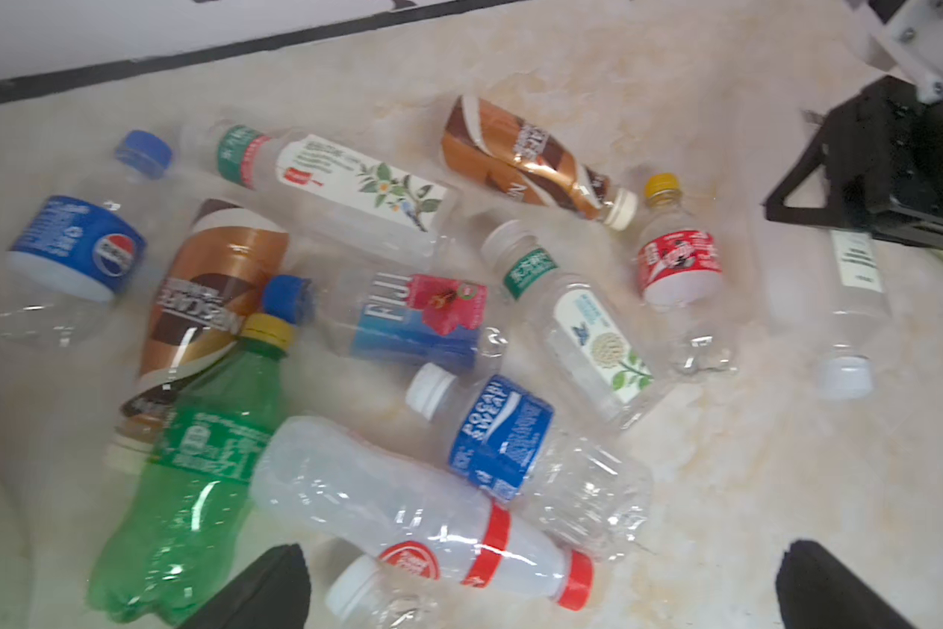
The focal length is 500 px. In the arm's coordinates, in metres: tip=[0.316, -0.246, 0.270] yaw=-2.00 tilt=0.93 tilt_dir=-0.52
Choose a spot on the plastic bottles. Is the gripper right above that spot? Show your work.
Plastic bottles: at (499, 438)
Where the gripper would land: (486, 563)
Error right in the picture ~ 0.005 m
Error up in the picture ~ 0.062 m
Picture right, in the arm's axes = (cos(yaw), sin(yaw)) = (cos(-2.00), sin(-2.00)) = (-0.416, -0.909)
Picture up, in the arm's axes = (-sin(yaw), cos(yaw)) = (0.909, -0.416)
Move = error right * picture right + error up * picture up = 0.005 * (-0.416, -0.909) + 0.062 * (0.909, -0.416) = (0.054, -0.030) m
Target = tip + move = (0.316, -0.246) + (0.054, -0.030) = (0.370, -0.276) m
Distance to move = sqrt(0.054**2 + (-0.030)**2) = 0.062 m
Lined up (within 0.02 m)? 0.062 >= 0.02, so no
